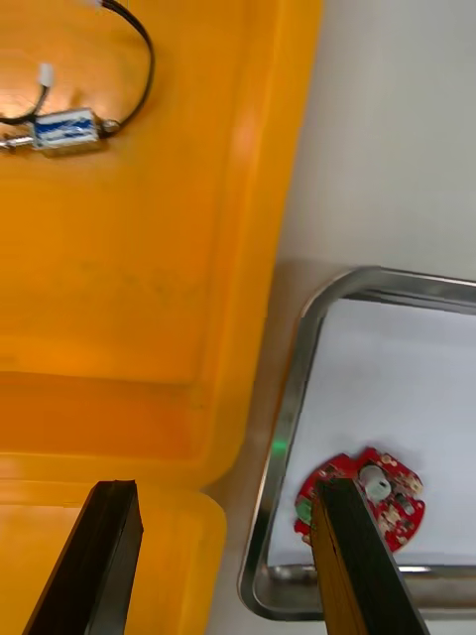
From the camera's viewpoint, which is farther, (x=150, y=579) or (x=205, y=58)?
(x=150, y=579)

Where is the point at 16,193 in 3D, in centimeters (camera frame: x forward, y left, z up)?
(20.0, 11.0, 5.9)

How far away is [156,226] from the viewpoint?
0.701 ft

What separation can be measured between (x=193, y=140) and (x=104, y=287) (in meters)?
0.093

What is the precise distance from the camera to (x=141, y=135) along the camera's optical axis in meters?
0.199

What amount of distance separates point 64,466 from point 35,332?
0.272 feet

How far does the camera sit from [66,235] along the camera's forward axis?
0.688ft

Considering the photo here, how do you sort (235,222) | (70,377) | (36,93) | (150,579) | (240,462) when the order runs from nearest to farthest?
(235,222)
(36,93)
(70,377)
(240,462)
(150,579)

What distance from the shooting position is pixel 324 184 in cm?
21.8

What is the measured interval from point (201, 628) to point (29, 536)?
0.133m

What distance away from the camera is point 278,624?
31.5cm

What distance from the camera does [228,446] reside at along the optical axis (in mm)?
182

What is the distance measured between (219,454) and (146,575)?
0.176 meters

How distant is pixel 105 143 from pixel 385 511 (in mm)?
298

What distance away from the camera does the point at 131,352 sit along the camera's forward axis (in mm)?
233

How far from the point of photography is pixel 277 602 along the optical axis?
0.275 metres

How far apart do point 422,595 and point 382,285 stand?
0.261 metres

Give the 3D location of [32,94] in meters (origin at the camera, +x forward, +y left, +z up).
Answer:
(0.188, 0.096, 0.104)

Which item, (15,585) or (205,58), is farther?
(15,585)

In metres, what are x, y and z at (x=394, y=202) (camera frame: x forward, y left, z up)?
(0.225, -0.096, 0.061)

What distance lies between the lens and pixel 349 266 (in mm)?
233

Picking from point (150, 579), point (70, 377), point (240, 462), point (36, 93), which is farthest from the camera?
point (150, 579)
